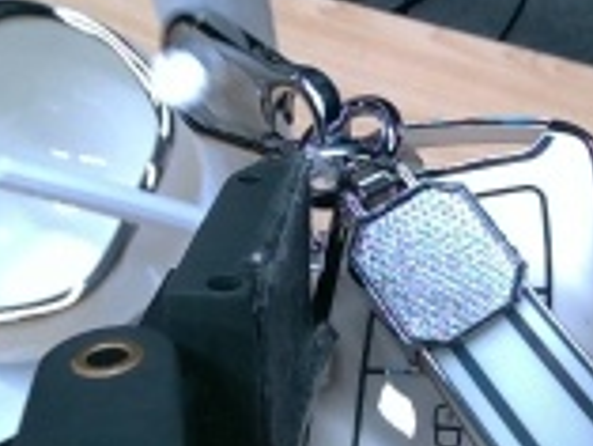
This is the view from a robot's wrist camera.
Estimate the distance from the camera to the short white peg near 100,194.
0.183m from the camera.
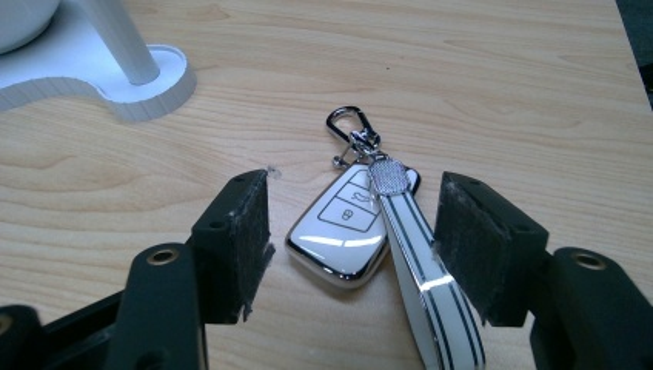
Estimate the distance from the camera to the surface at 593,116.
0.197m from the camera.
